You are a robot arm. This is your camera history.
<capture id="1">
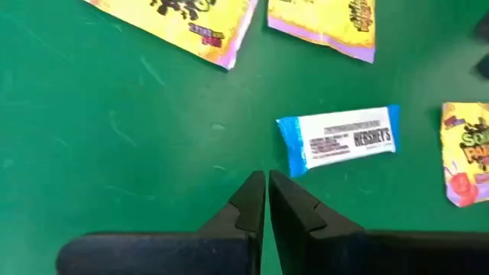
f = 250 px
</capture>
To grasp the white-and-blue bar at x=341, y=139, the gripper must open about 0.030 m.
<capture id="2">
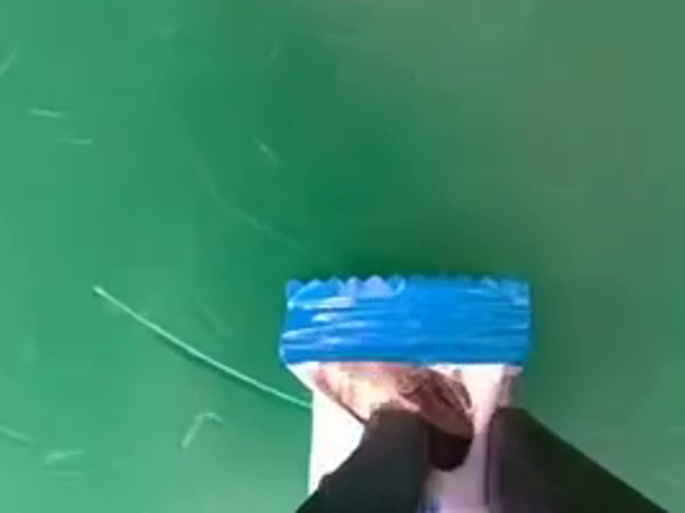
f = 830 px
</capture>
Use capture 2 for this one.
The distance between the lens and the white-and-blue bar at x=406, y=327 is 0.107 m.
